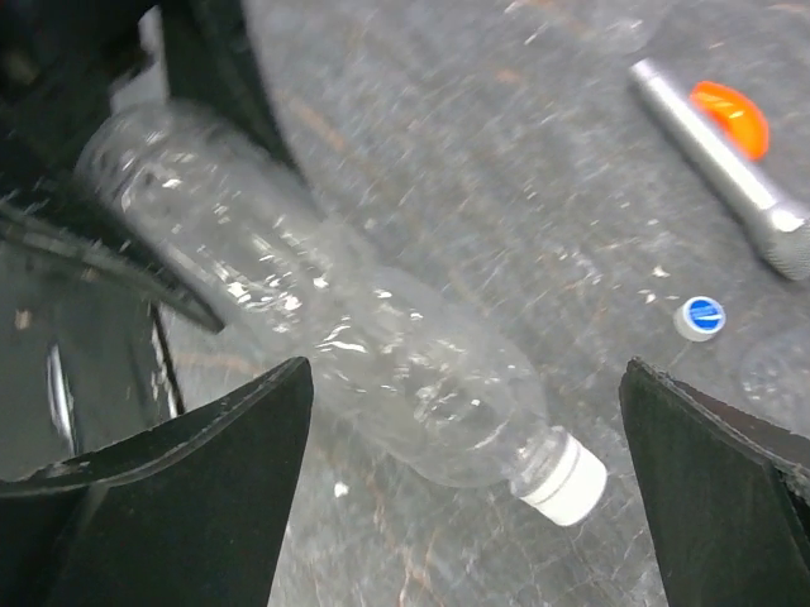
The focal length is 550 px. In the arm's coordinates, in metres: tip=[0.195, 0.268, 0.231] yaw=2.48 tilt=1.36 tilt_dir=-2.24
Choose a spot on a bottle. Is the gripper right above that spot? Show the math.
Bottle: pixel (424, 378)
Where the gripper would land: (460, 400)
Offset right in the image ≈ -0.012 m
Offset up in the image ≈ 0.006 m
Image right, in the arm's axes = (cos(yaw), sin(yaw)) = (cos(2.48), sin(2.48)) = (-0.789, 0.614)
Image up, in the arm's axes = (-sin(yaw), cos(yaw)) = (-0.614, -0.789)
Move = offset right × image right + offset up × image up = -0.012 × (-0.789, 0.614) + 0.006 × (-0.614, -0.789) = (0.006, -0.012) m
Goal = tip + move = (0.195, 0.268) + (0.006, -0.012) = (0.201, 0.256) m
Distance to move = √(0.006² + (-0.012)²) = 0.013 m
Lined up (within 0.02 m)? 0.013 < 0.02, so yes
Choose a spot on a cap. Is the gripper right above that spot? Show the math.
Cap: pixel (566, 496)
Where the gripper would land: (460, 400)
Offset right in the image ≈ 0.039 m
Offset up in the image ≈ -0.026 m
Image right, in the arm's axes = (cos(yaw), sin(yaw)) = (cos(2.48), sin(2.48)) = (-0.789, 0.614)
Image up, in the arm's axes = (-sin(yaw), cos(yaw)) = (-0.614, -0.789)
Move = offset right × image right + offset up × image up = 0.039 × (-0.789, 0.614) + (-0.026) × (-0.614, -0.789) = (-0.015, 0.044) m
Goal = tip + move = (0.195, 0.268) + (-0.015, 0.044) = (0.180, 0.312) m
Distance to move = √((-0.015)² + 0.044²) = 0.046 m
Lined up (within 0.02 m)? 0.046 ≥ 0.02, so no
